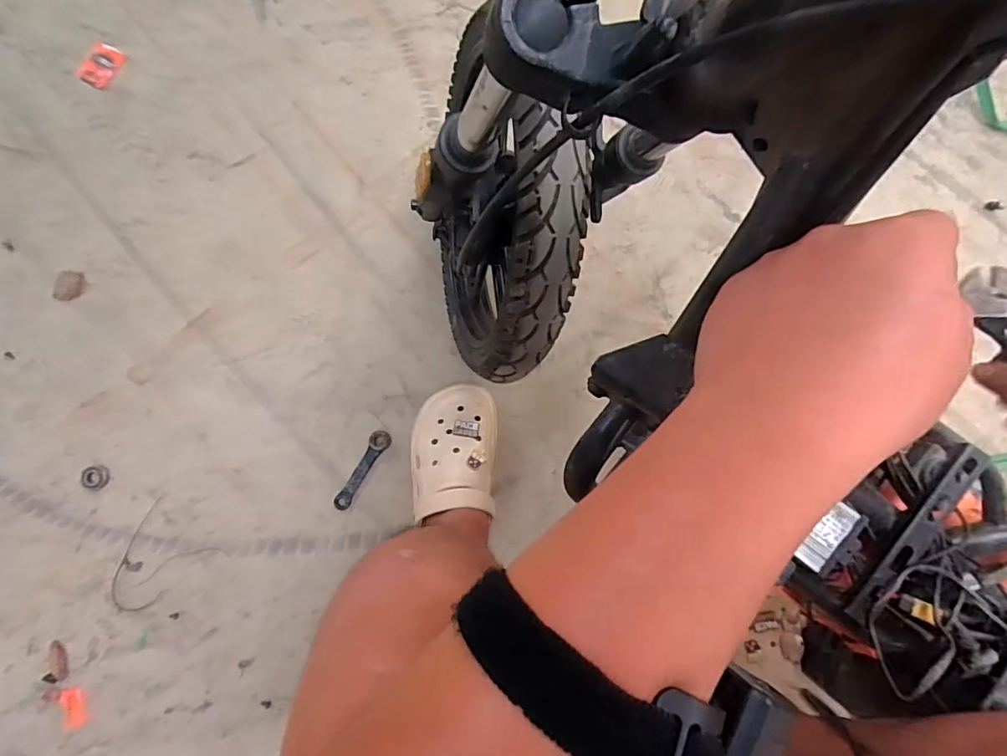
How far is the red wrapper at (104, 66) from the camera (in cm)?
80.0
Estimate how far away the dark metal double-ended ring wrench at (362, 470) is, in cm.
72.5
